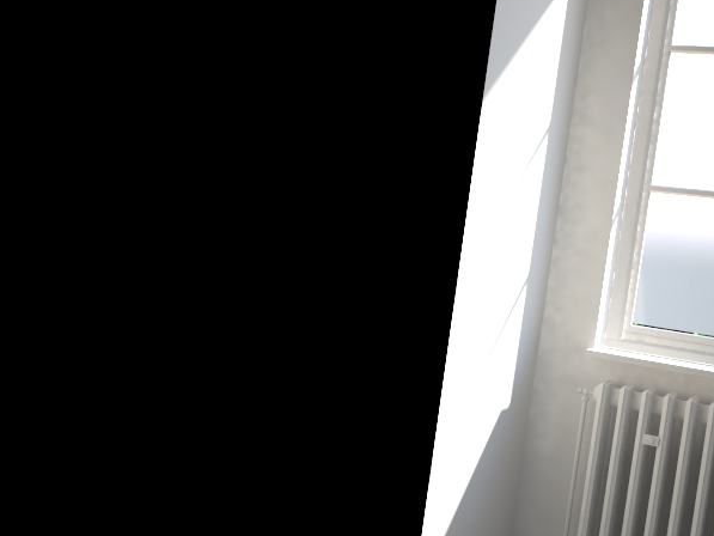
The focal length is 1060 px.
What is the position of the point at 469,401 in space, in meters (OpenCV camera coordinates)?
(0.31, 0.37, 2.95)

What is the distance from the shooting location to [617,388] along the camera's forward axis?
3461 millimetres

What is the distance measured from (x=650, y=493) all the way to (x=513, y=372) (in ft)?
1.91

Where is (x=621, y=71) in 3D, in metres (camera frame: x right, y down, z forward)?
(0.84, -0.63, 3.48)

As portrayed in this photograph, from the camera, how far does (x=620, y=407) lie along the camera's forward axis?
3308 mm

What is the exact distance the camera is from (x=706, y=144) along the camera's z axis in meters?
3.55

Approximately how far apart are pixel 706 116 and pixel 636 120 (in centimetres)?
21

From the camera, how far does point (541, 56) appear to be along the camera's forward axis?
3.12m

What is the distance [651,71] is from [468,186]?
1772 millimetres

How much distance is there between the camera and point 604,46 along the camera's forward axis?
350 cm

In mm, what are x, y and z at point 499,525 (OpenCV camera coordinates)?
(447, 816, 3423)

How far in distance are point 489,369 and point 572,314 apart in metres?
0.56

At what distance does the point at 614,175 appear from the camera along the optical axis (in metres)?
3.48

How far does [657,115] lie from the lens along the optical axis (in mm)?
3597

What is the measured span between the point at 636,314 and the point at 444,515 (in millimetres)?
1140

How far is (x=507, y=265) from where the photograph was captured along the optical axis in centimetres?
310

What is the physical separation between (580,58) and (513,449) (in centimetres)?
129

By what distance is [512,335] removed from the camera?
3254mm
